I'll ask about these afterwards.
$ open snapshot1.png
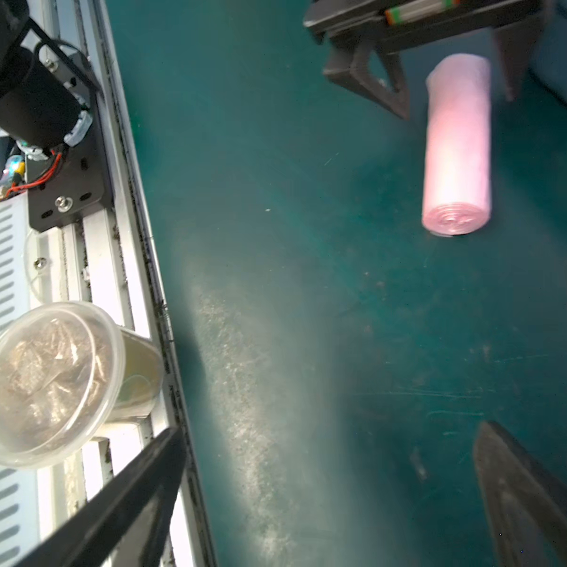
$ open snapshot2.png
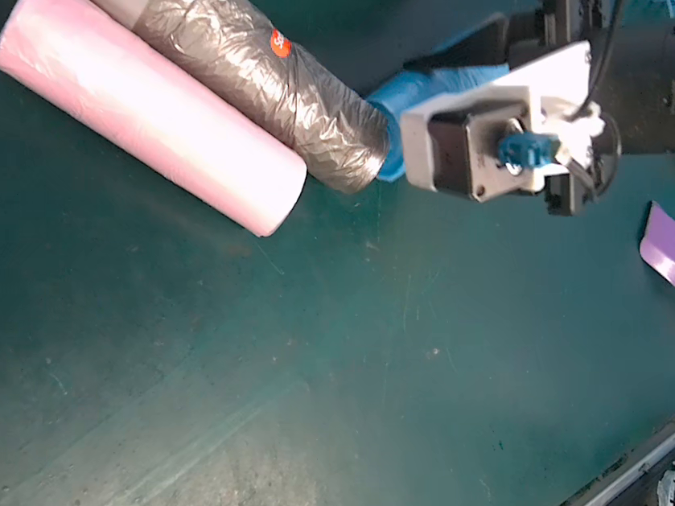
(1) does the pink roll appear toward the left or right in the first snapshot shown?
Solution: Right.
